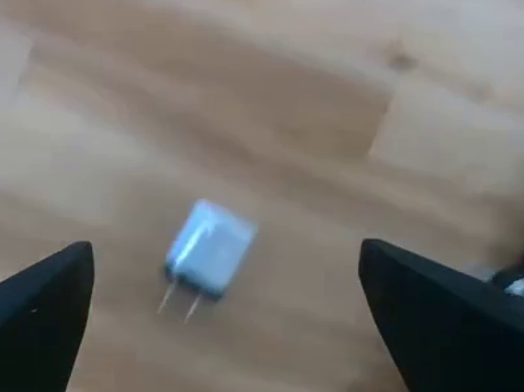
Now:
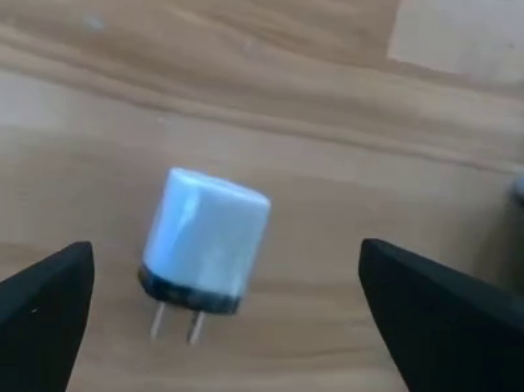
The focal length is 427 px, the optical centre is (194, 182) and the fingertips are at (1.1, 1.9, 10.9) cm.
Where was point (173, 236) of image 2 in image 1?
[187, 239]
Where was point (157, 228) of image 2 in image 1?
[180, 234]
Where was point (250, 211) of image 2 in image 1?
[242, 232]
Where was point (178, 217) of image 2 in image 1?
[195, 228]
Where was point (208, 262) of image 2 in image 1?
[206, 260]
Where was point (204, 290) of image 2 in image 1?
[199, 278]
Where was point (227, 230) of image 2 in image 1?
[223, 240]
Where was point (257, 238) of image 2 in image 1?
[243, 250]
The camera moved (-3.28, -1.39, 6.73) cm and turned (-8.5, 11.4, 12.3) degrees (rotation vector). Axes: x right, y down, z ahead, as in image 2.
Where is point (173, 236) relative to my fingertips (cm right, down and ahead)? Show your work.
In image 1: (187, 239)
Lens distortion: small
Corrected for the turn = (187, 239) rotated by (8.5, -11.4, -12.3) degrees = (107, 186)
Shift in x = 107 - 173 = -66 px
Pixels from centre = 107 - 194 = -87 px
Depth = (focal length * move right - pixels from centre * move ahead) / shift = (427 * (-3.28) - (-87) * 6.73) / (-66) = (-1400.56 - (-585.51)) / (-66) = -815.05 / (-66) = 12.3 cm
Right of the camera = (x - centre x) * depth / focal length = (173 - 194) * 12.3 / 427 = -0.6 cm
Down from the camera = (y - centre y) * depth / focal length = (236 - 182) * 12.3 / 427 = 1.6 cm
Offset = (right, down, depth) - fingertips = (-0.6, 1.6, 12.3) - (1.1, 1.9, 10.9) = (-1.7, -0.3, 1.4) cm
Would closing now pinch that exact spot? maybe
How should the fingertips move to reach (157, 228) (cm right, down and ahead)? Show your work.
In image 1: (180, 234)
Lens distortion: small
Corrected for the turn = (180, 234) rotated by (8.5, -11.4, -12.3) degrees = (99, 182)
Shift in x = 99 - 157 = -58 px
Pixels from centre = 99 - 194 = -95 px
Depth = (focal length * move right - pixels from centre * move ahead) / shift = (427 * (-3.28) - (-95) * 6.73) / (-58) = (-1400.56 - (-639.35)) / (-58) = -761.21 / (-58) = 13.1 cm
Right of the camera = (x - centre x) * depth / focal length = (157 - 194) * 13.1 / 427 = -1.1 cm
Down from the camera = (y - centre y) * depth / focal length = (228 - 182) * 13.1 / 427 = 1.4 cm
Offset = (right, down, depth) - fingertips = (-1.1, 1.4, 13.1) - (1.1, 1.9, 10.9) = (-2.2, -0.5, 2.2) cm
Would closing now pinch that exact spot? no
